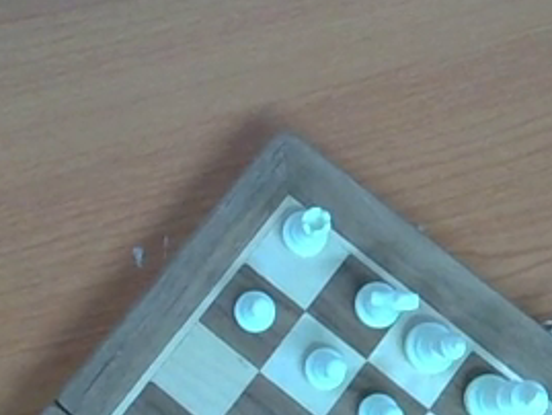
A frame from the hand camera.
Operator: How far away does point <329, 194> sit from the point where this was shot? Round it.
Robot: Approximately 33 cm.
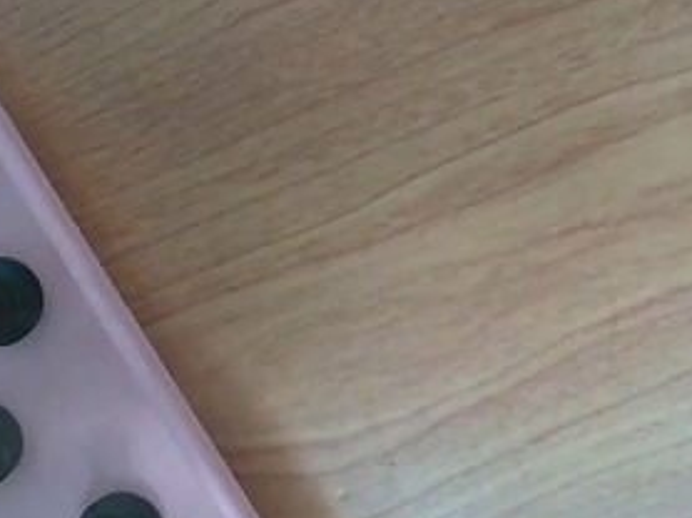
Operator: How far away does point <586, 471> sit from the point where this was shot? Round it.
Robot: Approximately 16 cm.
